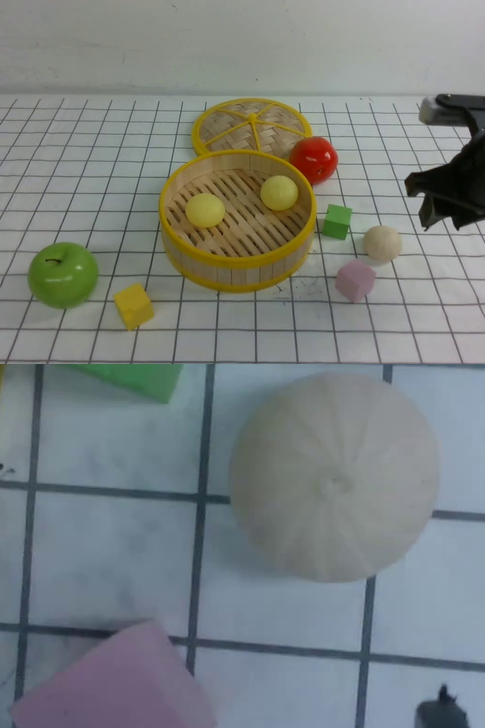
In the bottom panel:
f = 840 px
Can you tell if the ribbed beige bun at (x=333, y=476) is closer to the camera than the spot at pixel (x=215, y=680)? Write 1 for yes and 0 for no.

1

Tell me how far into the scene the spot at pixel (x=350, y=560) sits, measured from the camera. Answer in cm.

Its depth is about 20 cm.

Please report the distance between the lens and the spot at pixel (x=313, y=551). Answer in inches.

It's about 8 in away.

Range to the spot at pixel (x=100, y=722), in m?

It's about 0.20 m away.

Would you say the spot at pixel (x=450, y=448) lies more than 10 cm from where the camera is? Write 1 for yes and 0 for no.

1

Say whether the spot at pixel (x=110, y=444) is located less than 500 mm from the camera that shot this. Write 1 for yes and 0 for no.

1

